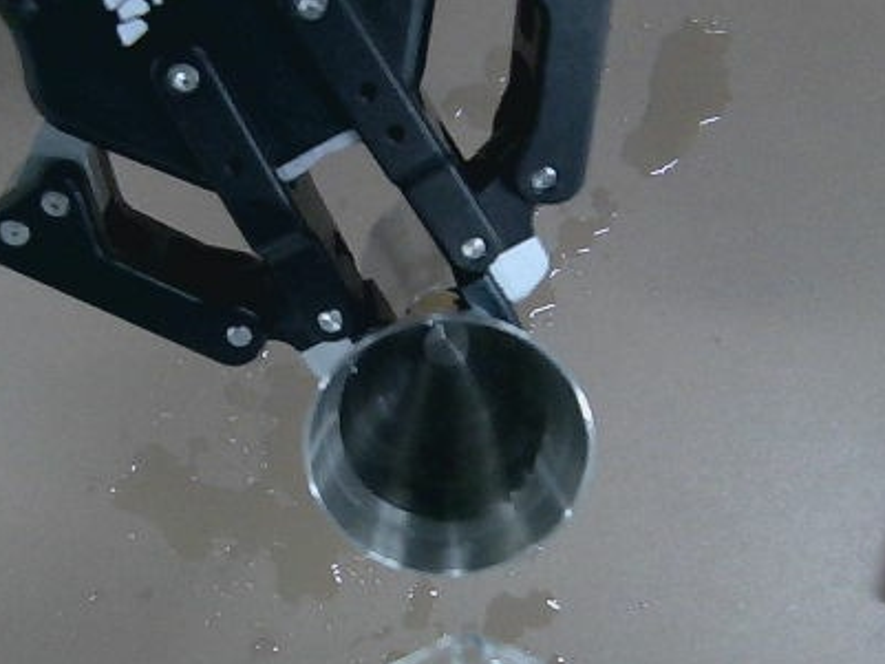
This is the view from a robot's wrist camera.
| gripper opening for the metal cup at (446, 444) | 0.05 m |
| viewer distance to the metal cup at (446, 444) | 0.19 m |
